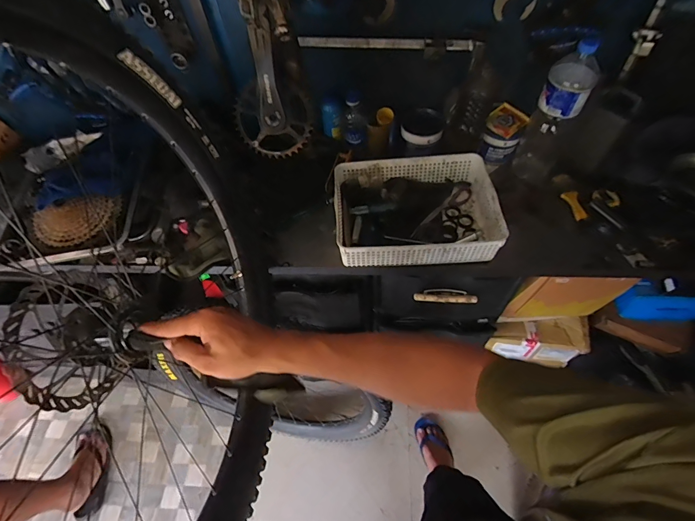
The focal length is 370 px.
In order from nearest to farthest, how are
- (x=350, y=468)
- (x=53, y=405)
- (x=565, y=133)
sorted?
(x=53, y=405) < (x=565, y=133) < (x=350, y=468)

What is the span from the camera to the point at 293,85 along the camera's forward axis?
64.2 cm

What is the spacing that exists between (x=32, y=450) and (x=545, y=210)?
185.7 cm

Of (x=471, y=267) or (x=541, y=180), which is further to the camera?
(x=541, y=180)

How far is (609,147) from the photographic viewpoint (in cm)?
86.7

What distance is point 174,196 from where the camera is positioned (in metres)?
0.798

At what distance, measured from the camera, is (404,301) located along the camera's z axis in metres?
0.913

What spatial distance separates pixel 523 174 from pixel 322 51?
0.549 metres

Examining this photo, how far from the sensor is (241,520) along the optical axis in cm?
55.4

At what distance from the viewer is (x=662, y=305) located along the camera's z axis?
0.985m

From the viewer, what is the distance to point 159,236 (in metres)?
0.834

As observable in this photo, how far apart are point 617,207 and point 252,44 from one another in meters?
0.790

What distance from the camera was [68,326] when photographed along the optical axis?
406 millimetres

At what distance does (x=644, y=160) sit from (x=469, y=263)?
477 mm

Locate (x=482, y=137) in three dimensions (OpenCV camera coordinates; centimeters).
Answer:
(32.0, -29.0, 88.5)

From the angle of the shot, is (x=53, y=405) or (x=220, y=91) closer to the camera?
(x=53, y=405)

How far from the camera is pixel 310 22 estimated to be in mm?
755

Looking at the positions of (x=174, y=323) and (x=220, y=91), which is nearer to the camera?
(x=174, y=323)

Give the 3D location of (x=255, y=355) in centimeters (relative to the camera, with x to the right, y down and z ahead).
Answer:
(-10.0, 10.4, 41.0)

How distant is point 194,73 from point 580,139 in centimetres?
88.3

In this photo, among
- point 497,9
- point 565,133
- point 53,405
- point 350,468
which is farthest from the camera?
point 350,468

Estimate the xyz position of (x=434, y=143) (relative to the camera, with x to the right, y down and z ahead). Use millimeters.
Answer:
(208, -279, 894)

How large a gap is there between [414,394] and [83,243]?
27.69 inches
